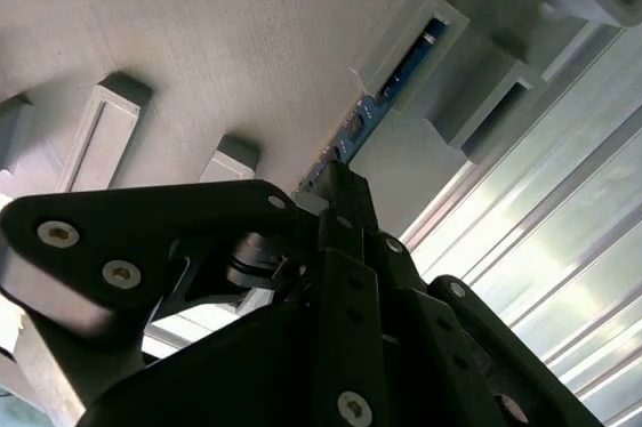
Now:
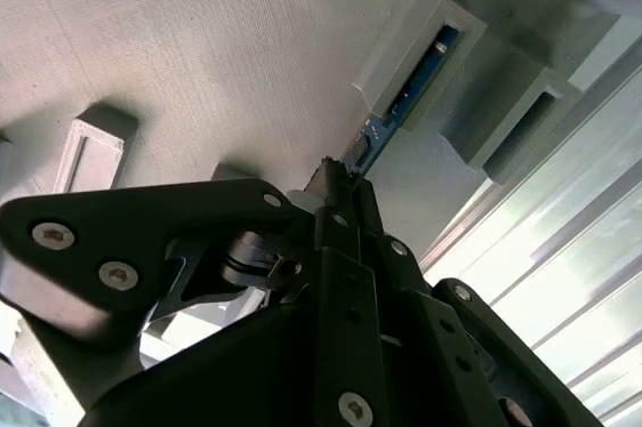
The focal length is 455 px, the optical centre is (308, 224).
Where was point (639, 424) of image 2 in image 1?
[627, 388]
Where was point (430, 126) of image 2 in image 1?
[416, 109]
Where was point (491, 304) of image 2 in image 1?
[482, 273]
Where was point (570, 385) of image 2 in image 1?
[560, 351]
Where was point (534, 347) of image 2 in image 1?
[524, 315]
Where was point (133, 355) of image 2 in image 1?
on the gripper
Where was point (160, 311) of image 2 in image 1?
on the gripper
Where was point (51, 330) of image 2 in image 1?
on the gripper
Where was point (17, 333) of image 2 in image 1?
on the gripper
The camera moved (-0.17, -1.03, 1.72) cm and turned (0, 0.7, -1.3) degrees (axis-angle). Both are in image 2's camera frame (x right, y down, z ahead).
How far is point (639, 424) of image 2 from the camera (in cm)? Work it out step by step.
In image 1: (627, 388)
Lens distortion: small
Corrected for the turn = (627, 388) rotated by (0, -0.7, 1.3) degrees = (615, 394)
Disparity in y = 394 - 424 = -30 px
Pixels from centre = 394 - 224 = 170 px
Depth = (focal length * move down - pixels from centre * move ahead) / disparity = (455 * (-1.03) - 170 * 1.72) / (-30) = (-468.65 - 292.4) / (-30) = -761.05 / (-30) = 25.4 cm
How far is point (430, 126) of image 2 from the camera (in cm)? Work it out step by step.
In image 1: (416, 109)
Lens distortion: small
Corrected for the turn = (416, 109) rotated by (0, -0.7, 1.3) degrees = (413, 112)
Disparity in x = 413 - 430 = -17 px
Pixels from centre = 413 - 308 = 105 px
Depth = (focal length * move right - pixels from centre * move ahead) / disparity = (455 * (-0.17) - 105 * 1.72) / (-17) = (-77.35 - 180.6) / (-17) = -257.95 / (-17) = 15.2 cm
